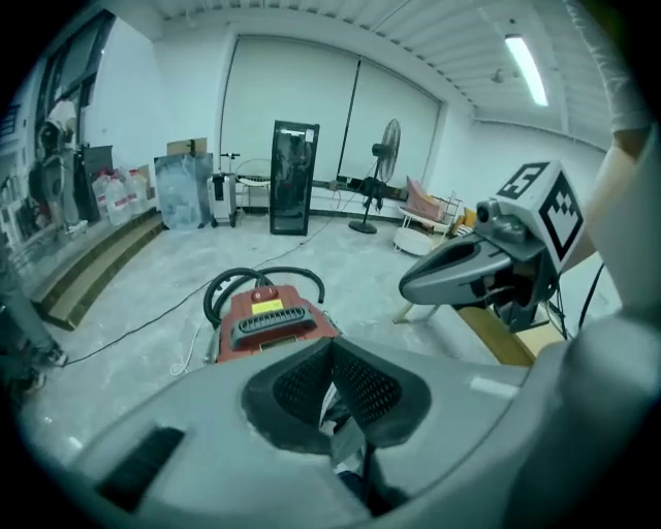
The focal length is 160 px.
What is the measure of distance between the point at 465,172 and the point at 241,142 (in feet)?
14.32

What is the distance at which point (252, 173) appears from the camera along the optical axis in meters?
1.93

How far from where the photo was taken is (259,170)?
6.408 feet

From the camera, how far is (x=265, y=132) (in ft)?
5.53

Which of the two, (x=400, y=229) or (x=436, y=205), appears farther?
(x=436, y=205)

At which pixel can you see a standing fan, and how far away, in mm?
(382, 165), 1810 mm

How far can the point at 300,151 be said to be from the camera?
1198 mm

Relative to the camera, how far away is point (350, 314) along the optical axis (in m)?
0.86

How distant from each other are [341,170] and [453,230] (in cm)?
243.3

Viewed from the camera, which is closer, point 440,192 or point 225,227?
point 225,227

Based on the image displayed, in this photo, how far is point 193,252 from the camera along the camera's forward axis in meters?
1.07

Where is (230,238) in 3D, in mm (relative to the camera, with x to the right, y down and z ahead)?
(-986, -213, 1374)

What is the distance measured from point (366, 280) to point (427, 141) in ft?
10.42

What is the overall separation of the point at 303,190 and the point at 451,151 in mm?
3270

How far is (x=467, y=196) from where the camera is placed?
8.737 ft

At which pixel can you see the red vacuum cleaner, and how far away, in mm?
(271,315), 232 mm

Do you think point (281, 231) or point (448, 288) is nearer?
point (448, 288)

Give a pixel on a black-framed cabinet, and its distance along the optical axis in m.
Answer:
(292, 178), 1.316 m

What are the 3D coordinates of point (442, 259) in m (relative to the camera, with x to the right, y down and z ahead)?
(0.129, 0.000, 0.158)

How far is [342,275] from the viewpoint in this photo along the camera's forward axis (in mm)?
1177
